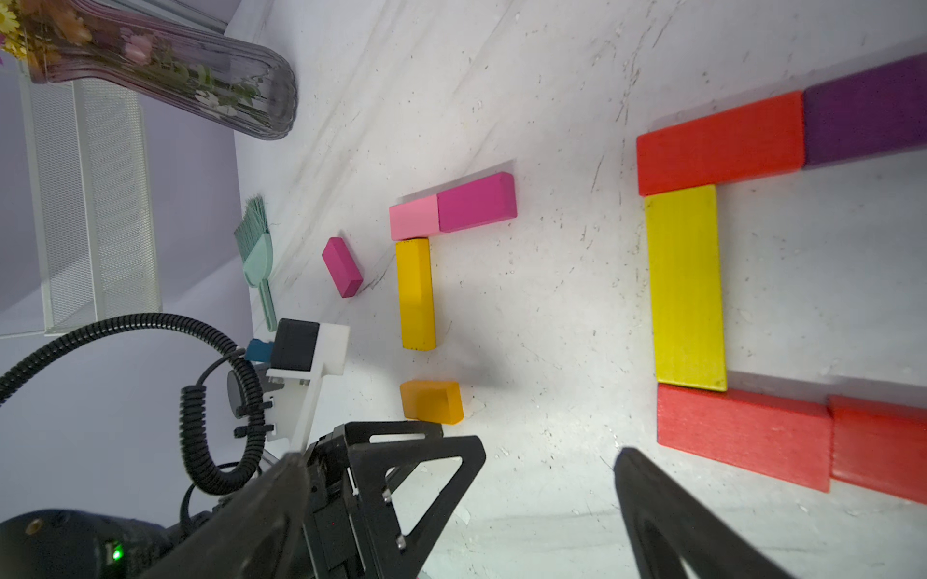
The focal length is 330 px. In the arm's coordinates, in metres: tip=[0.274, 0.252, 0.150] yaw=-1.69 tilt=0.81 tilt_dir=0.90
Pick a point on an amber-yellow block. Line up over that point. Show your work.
Amber-yellow block: at (416, 295)
Going straight down, the gripper lands at: (608, 362)
Offset right in the picture ≈ -0.151 m
Offset up in the picture ≈ 0.028 m
Picture right, in the arm's axes = (cos(yaw), sin(yaw)) = (cos(-1.69), sin(-1.69)) = (-0.119, -0.993)
Picture up, in the arm's axes = (-sin(yaw), cos(yaw)) = (0.993, -0.119)
Move = offset right × picture right + offset up × picture up = -0.151 × (-0.119, -0.993) + 0.028 × (0.993, -0.119) = (0.046, 0.147) m
Goal = tip + move = (0.274, 0.252) + (0.046, 0.147) = (0.320, 0.399) m
Length of the move = √(0.046² + 0.147²) = 0.154 m
Lined up to begin with (within 0.02 m)? 0.154 ≥ 0.02, so no
